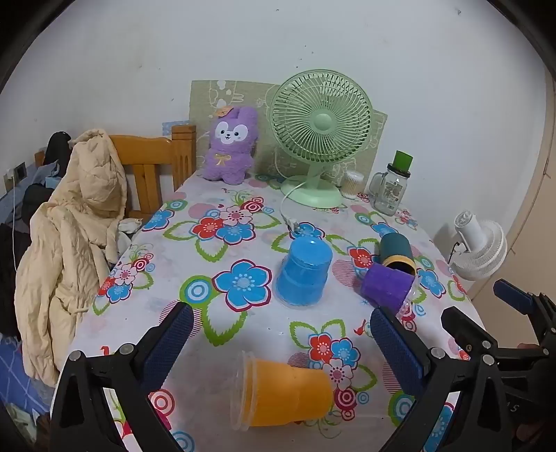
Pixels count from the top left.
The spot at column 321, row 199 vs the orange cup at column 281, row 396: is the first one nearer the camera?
no
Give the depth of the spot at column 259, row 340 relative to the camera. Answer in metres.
0.23 m
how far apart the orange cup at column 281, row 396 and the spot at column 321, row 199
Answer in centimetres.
46 cm
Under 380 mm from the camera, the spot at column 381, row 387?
yes
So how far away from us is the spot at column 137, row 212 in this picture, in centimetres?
69 cm
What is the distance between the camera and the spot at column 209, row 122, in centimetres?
54 cm
